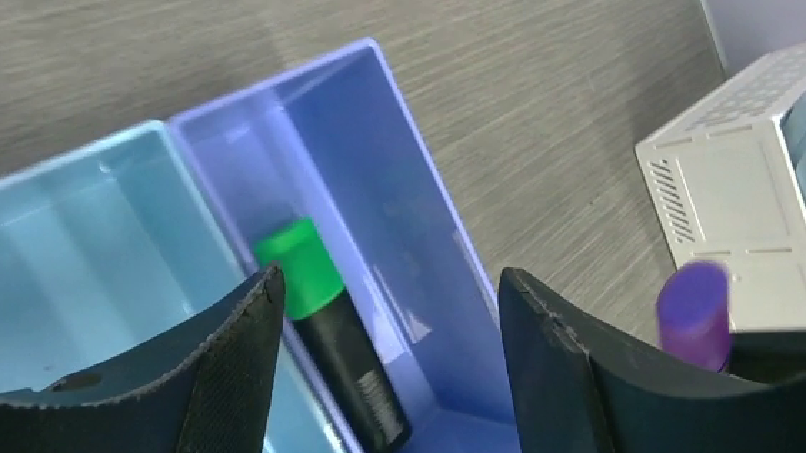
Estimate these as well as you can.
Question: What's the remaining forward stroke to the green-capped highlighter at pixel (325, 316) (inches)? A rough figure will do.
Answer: 1 in

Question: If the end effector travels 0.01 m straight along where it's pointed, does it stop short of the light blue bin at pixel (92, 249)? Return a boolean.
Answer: True

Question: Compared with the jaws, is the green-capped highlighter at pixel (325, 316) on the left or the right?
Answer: Left

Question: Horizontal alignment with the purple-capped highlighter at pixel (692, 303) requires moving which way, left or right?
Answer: Right

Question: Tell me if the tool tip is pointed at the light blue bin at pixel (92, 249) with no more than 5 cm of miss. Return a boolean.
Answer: False

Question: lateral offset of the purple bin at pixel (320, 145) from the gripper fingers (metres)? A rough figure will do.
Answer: Left 0.03 m

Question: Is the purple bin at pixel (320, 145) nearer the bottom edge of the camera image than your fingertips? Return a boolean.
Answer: False

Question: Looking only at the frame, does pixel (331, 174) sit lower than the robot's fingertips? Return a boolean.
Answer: False

